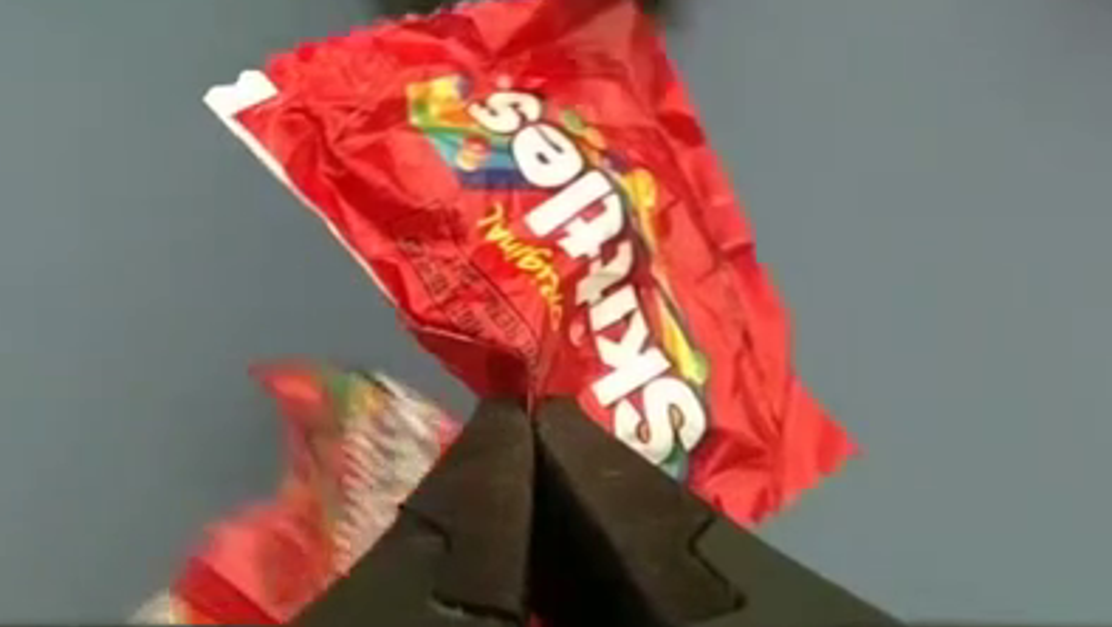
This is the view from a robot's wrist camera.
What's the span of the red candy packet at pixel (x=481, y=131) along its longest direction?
roughly 96 mm

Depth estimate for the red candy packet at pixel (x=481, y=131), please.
roughly 130 mm

